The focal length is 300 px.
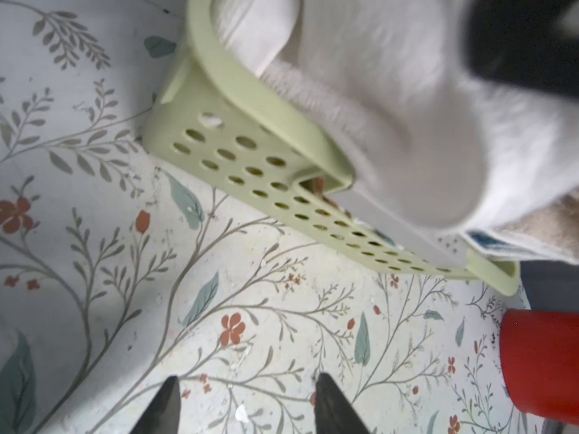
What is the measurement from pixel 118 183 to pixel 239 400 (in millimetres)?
116

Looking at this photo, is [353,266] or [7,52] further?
[353,266]

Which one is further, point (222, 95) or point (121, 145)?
point (121, 145)

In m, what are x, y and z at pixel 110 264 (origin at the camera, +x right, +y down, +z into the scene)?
(-0.077, 0.019, 0.120)

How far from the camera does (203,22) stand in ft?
0.244

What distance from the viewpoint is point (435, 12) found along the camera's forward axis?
2.96 inches

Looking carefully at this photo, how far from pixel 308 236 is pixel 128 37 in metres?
0.146

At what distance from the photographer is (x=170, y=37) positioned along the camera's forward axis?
15.7 cm

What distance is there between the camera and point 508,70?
7.1 centimetres

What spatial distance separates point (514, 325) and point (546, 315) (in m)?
0.032

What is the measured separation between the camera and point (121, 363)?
11.7 cm

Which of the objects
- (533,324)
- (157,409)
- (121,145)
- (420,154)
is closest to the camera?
(157,409)

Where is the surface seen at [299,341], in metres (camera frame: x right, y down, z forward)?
(0.005, 0.069, 0.182)

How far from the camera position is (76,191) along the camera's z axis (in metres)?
0.116

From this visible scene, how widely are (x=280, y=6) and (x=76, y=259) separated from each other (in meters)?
0.115

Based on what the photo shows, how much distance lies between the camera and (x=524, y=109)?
7.3 cm

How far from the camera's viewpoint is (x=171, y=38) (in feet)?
0.518
